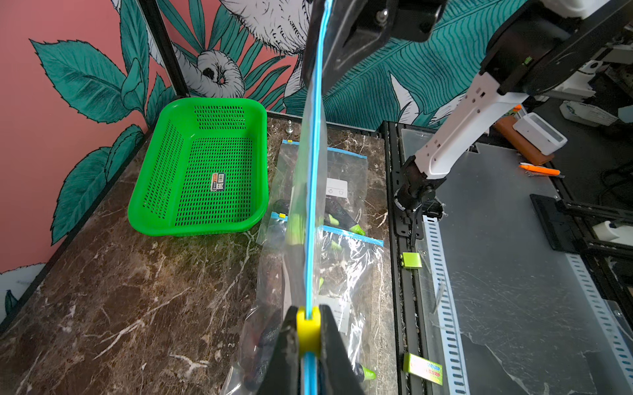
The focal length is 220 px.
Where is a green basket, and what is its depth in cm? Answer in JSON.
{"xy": [209, 142], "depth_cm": 65.7}
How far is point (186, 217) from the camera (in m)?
0.526
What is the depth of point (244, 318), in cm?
43.3
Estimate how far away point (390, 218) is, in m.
0.576
